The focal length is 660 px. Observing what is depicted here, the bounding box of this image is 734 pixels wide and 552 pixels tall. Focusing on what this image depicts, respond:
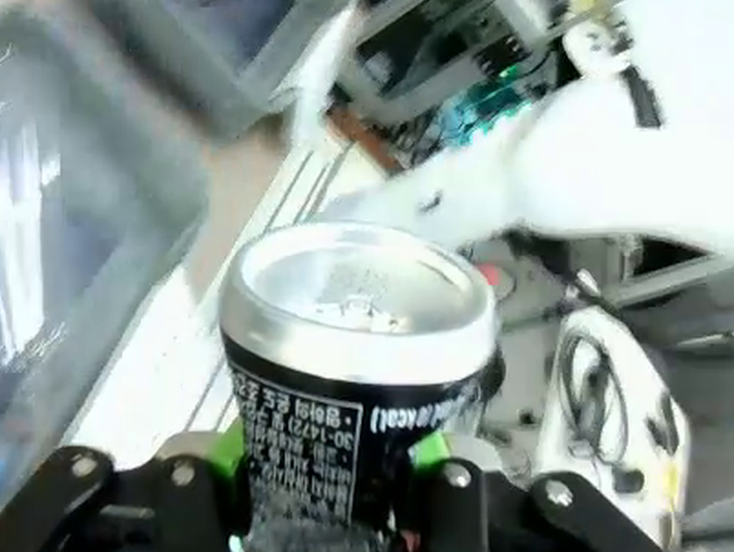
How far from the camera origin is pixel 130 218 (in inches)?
19.06

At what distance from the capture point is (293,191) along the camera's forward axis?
84.8 centimetres

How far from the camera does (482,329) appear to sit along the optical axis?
11.0 cm

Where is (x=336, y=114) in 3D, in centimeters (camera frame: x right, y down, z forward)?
(-9.0, -50.3, 202.4)

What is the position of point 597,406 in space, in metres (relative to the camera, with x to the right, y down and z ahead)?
(0.403, 0.228, 1.093)

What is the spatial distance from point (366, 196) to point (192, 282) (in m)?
0.358

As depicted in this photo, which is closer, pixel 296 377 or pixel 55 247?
pixel 296 377

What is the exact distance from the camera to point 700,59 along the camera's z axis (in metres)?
1.598

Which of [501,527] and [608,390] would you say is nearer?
[501,527]

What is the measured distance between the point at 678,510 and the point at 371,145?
140.4 cm

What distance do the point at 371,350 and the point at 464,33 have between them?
1984 millimetres

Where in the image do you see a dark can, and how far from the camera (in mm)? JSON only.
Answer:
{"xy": [353, 373], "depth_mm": 98}

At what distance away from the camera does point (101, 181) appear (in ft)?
1.541

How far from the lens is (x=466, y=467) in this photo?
4.34 inches

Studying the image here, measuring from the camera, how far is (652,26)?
1.648m

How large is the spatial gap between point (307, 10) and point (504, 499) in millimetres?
700

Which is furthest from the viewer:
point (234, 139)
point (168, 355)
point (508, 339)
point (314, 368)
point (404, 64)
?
point (404, 64)

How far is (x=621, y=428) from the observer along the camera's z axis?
1119 mm
